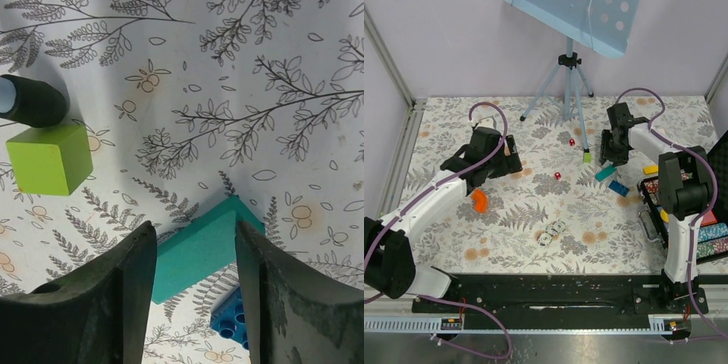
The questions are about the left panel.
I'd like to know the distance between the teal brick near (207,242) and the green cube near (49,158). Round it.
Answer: About 8 cm, straight-line.
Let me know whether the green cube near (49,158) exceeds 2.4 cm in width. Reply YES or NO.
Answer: YES
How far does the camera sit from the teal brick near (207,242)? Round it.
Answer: Maybe 16 cm.
